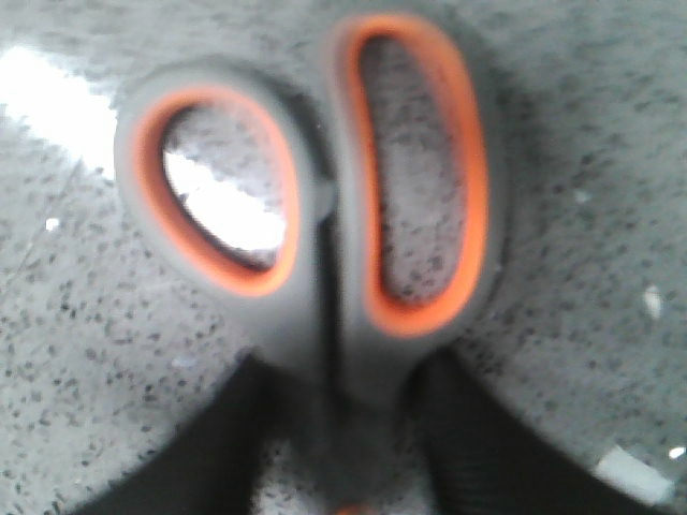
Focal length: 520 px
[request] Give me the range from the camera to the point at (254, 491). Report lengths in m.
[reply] 0.093m, roughly.
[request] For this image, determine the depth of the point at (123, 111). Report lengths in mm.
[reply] Estimated at 95mm.
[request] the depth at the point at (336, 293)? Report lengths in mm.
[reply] Approximately 104mm.
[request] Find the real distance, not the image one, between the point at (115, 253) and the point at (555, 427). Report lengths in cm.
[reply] I'd say 10.5cm.
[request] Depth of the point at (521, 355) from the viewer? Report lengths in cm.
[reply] It's roughly 12.0cm from the lens.
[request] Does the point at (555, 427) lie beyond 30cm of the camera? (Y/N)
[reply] N
